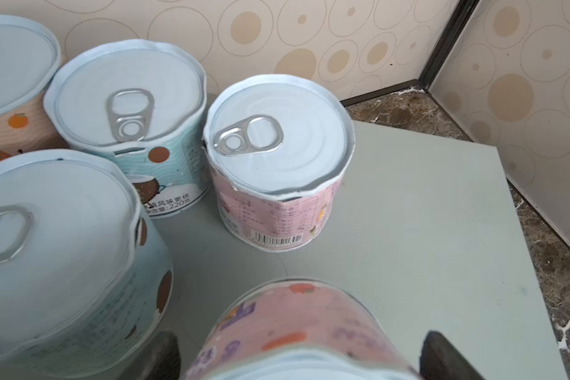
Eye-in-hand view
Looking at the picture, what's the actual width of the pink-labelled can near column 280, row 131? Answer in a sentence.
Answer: The span of the pink-labelled can near column 280, row 131 from edge to edge is 7 centimetres.
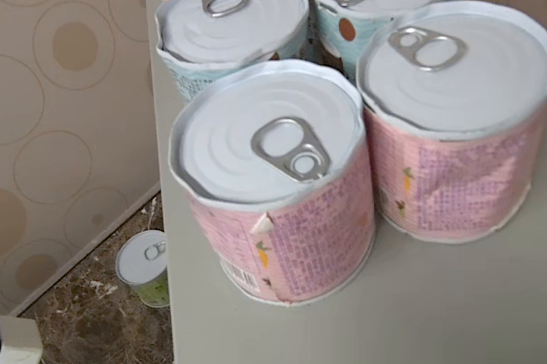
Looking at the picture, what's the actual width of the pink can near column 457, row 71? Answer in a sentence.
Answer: The span of the pink can near column 457, row 71 from edge to edge is 7 centimetres.
